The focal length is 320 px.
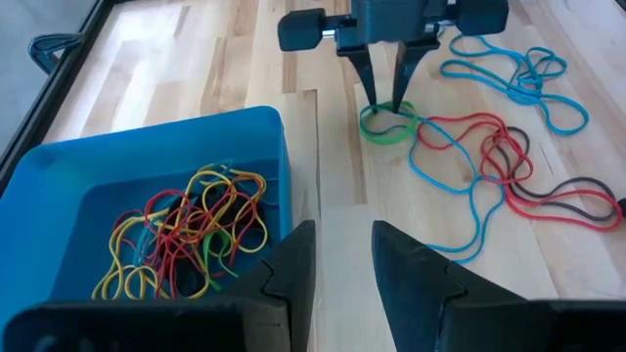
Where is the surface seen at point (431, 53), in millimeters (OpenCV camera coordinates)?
(139, -150, 376)

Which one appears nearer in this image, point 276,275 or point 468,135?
point 276,275

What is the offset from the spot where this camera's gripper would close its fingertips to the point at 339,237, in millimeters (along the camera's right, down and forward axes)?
(11, 32, 171)

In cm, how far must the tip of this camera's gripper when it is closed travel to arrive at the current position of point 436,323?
5.1

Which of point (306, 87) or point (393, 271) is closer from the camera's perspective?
point (393, 271)

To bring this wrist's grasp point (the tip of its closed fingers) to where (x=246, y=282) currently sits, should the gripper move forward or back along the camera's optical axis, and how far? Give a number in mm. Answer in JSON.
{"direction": "back", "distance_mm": 45}

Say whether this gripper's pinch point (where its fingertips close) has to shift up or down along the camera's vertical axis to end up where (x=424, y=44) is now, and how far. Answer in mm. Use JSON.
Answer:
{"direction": "up", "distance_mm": 132}

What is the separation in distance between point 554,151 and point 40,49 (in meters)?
0.684

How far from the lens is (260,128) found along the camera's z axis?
0.305 metres

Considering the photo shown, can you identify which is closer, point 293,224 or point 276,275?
point 276,275

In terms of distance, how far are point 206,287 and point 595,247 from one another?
1.006ft

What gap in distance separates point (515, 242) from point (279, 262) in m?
0.252

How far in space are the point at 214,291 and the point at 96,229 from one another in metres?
0.161

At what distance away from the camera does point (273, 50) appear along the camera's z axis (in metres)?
0.427

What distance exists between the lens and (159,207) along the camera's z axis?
0.320 metres

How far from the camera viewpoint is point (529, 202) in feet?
0.871

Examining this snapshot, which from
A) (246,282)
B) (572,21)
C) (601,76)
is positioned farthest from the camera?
(572,21)

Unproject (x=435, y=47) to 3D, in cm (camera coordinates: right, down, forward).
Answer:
(10.1, -11.1, 26.5)

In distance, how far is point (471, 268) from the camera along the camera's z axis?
0.250m

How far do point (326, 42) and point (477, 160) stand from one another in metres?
0.245

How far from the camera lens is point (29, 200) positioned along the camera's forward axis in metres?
0.294

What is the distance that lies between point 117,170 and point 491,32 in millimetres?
378

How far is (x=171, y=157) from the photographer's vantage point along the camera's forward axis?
0.327 meters

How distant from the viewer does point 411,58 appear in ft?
0.908

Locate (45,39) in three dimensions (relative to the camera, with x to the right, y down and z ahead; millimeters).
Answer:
(-407, -210, 472)

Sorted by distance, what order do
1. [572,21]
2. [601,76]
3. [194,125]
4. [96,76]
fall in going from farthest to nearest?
[96,76], [572,21], [601,76], [194,125]

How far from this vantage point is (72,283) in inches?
11.68
